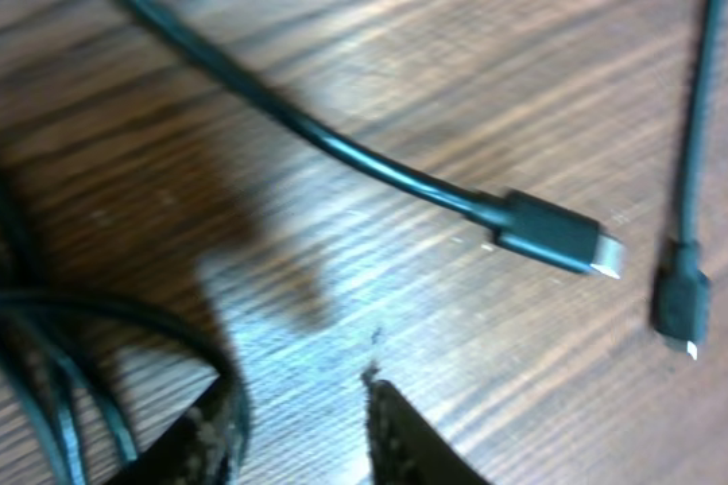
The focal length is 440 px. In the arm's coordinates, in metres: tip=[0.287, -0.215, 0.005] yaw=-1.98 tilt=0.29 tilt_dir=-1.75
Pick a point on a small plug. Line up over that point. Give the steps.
Small plug: at (681, 288)
Going straight down, the gripper lands at: (289, 355)
Gap right in the picture: about 0.122 m
Gap up in the picture: about 0.004 m
Picture right, in the arm's axes = (cos(yaw), sin(yaw)) = (cos(-1.98), sin(-1.98)) = (-0.398, -0.917)
Picture up, in the arm's axes = (-sin(yaw), cos(yaw)) = (0.917, -0.398)
Move = gap right * picture right + gap up * picture up = 0.122 * (-0.398, -0.917) + 0.004 * (0.917, -0.398) = (-0.045, -0.113) m
Goal = tip + move = (0.287, -0.215) + (-0.045, -0.113) = (0.242, -0.328) m
Distance to move = sqrt((-0.045)^2 + (-0.113)^2) = 0.122 m
Lined up to begin with (within 0.02 m)? 0.122 >= 0.02, so no
